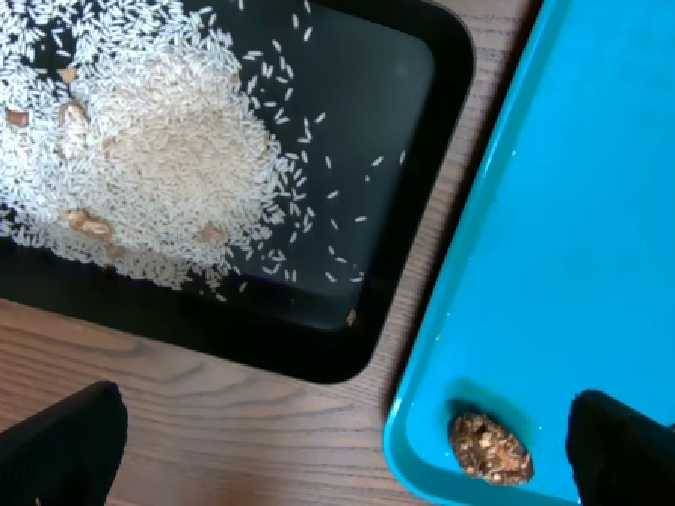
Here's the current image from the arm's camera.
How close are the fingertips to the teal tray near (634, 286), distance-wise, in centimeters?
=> 24.2
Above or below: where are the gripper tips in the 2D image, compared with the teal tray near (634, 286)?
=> below
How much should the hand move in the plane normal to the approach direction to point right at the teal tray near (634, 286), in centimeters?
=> 16.2 right; 7.5 down
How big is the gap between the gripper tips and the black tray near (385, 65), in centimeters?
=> 18.7
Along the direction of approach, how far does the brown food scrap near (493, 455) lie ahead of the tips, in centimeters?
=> 12.3
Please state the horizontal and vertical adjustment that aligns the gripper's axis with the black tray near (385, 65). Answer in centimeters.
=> 1.9 right; 4.1 up
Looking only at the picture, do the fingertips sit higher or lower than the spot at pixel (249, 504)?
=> higher
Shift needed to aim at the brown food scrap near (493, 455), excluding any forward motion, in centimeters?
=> 8.2 right; 16.1 down
